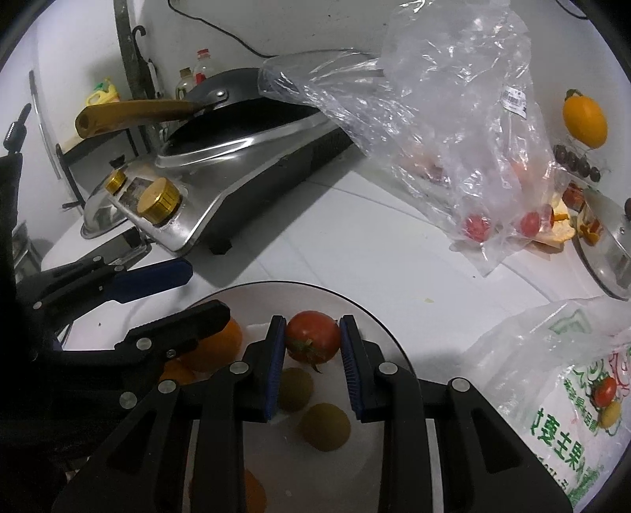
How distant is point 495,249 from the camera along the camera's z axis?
18.6 centimetres

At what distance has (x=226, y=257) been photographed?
240 millimetres

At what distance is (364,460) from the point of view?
0.307 ft

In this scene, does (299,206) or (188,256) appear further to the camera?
(299,206)

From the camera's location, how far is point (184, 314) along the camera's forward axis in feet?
0.33

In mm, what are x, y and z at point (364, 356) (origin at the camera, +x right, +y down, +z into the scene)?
(21, 39, 88)

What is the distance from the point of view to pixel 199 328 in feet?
0.34

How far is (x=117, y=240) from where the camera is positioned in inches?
10.63

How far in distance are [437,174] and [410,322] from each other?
0.15m

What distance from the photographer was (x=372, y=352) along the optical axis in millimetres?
92

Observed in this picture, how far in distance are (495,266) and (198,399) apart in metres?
0.25

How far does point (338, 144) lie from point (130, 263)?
1.108 feet

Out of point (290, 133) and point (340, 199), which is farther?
point (340, 199)

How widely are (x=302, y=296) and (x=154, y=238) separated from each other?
14.0 cm

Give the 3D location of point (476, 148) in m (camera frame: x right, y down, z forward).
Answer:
(0.150, -0.099, 0.167)

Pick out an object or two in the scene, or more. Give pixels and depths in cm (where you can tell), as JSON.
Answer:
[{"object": "wok", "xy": [245, 115], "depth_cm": 27.9}, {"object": "round plate", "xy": [367, 316], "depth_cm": 13.8}, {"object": "printed fruit bag", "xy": [572, 395]}, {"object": "clear plastic bag", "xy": [454, 130]}, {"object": "yellow fruit", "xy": [585, 120]}, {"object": "red tomato", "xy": [312, 336], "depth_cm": 10.9}]

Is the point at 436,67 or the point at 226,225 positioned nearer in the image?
the point at 436,67

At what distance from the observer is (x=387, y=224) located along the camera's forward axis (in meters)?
0.24
